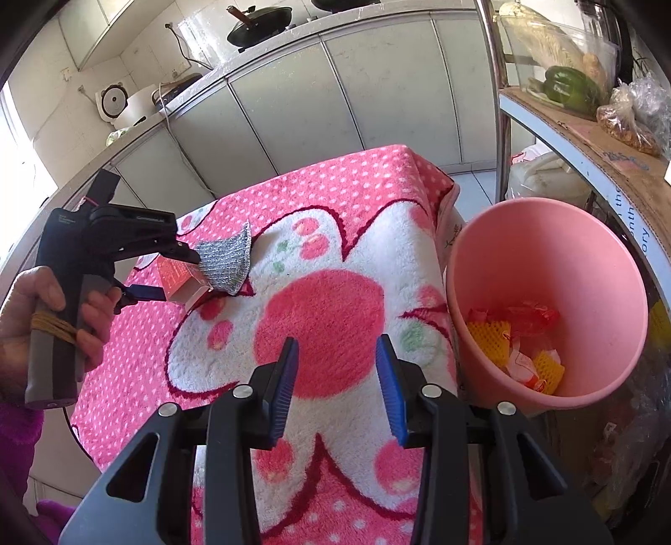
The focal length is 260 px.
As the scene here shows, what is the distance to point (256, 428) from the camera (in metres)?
0.065

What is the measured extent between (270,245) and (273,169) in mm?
909

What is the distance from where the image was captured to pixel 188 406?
177 millimetres

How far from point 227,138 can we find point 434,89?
84.5 cm

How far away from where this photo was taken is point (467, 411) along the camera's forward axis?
0.069 metres

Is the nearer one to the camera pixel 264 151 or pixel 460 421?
pixel 460 421

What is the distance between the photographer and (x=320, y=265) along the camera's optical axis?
22.6cm

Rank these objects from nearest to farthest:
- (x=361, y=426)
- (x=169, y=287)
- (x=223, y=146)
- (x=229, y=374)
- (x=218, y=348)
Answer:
(x=361, y=426) < (x=229, y=374) < (x=218, y=348) < (x=169, y=287) < (x=223, y=146)

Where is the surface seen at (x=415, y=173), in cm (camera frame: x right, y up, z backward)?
(8.9, 11.6, -26.6)

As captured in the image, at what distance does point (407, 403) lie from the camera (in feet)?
0.244

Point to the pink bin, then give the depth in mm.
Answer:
(545,260), 248 mm

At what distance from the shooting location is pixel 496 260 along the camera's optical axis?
257 mm

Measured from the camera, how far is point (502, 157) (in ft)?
1.490

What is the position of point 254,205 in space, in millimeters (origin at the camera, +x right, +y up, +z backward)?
(-113, 99, -339)

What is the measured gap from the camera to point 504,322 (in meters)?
0.288

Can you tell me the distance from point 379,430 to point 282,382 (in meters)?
0.072

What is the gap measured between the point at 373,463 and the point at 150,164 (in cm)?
116.1

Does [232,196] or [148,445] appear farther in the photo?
[232,196]
